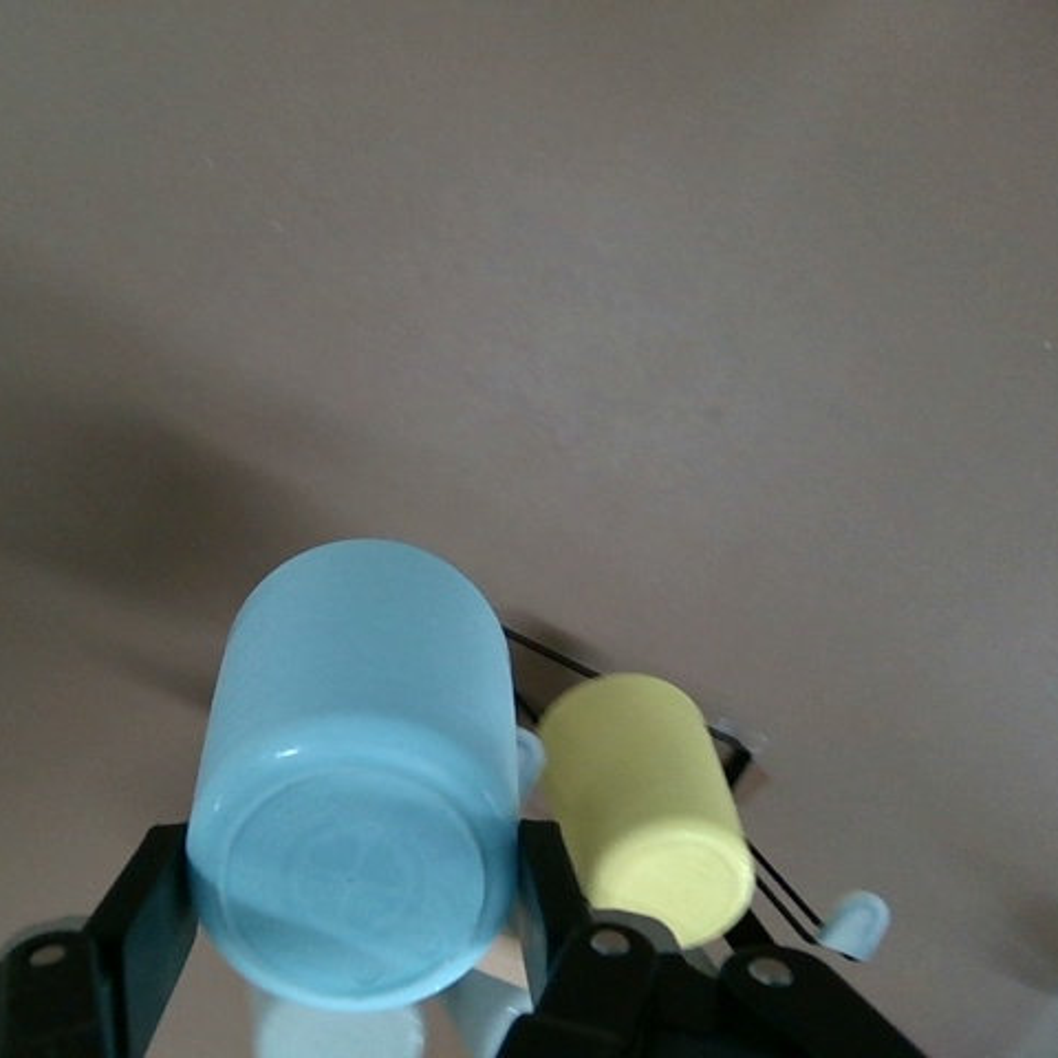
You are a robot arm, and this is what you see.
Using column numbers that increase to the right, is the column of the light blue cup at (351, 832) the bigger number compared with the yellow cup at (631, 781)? no
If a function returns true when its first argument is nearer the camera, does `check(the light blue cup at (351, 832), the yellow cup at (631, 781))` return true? yes
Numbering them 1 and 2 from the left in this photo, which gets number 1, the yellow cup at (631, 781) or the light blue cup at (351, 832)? the light blue cup
